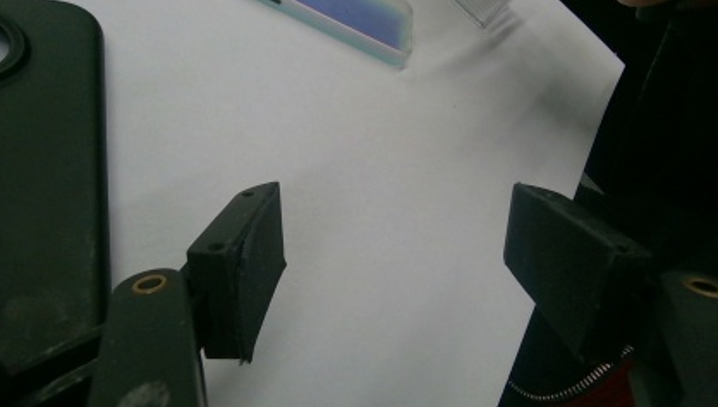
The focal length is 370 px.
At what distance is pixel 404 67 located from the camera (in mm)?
265

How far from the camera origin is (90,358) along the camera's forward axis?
2.40 inches

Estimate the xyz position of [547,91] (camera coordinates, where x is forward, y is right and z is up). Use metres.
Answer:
(0.352, 0.178, 0.106)

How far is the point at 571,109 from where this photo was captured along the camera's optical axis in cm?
36.0

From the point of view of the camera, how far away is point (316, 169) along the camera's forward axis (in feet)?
0.622

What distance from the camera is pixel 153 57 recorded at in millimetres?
176

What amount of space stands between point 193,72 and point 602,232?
18.3cm

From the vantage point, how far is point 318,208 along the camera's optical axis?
0.587 feet

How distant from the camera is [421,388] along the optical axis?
16.1 cm

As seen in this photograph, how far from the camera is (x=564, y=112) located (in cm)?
35.1

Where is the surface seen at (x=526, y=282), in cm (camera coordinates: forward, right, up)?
(9.9, 4.5, -2.1)

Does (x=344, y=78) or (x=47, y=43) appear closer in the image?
(x=47, y=43)

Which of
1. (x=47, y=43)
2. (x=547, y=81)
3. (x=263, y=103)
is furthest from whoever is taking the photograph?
(x=547, y=81)

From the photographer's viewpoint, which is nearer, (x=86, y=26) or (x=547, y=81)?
(x=86, y=26)

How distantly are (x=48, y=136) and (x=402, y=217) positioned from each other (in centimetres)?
15.3

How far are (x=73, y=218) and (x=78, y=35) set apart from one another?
0.083 m

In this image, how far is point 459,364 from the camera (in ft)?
0.573

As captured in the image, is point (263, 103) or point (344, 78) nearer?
point (263, 103)

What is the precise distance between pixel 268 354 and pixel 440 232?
11.2cm

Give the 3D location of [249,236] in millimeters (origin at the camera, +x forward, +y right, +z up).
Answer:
(78, -23, -7)

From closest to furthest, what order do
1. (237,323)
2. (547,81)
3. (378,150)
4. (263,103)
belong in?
(237,323) < (263,103) < (378,150) < (547,81)

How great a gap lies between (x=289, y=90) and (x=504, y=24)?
279 millimetres

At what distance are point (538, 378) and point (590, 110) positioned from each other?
0.964 ft
